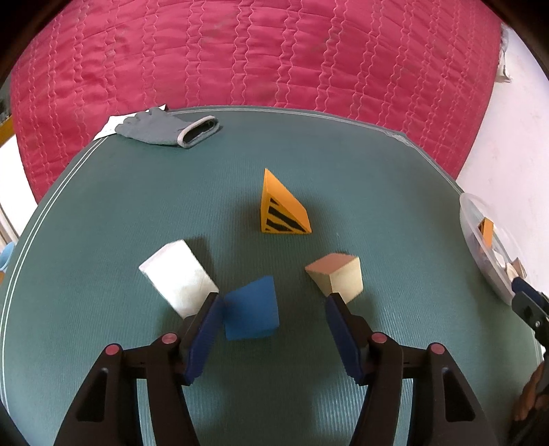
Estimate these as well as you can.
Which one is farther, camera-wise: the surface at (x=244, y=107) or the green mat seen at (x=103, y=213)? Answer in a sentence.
The surface at (x=244, y=107) is the farther one.
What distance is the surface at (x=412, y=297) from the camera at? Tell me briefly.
0.145 m from the camera.
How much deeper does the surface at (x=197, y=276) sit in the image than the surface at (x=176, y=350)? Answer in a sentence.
It's 0.049 m farther away.
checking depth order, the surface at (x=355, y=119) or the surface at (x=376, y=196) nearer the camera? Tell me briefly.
Going with the surface at (x=376, y=196).
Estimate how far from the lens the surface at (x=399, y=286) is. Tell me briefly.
Depth: 0.151 m.
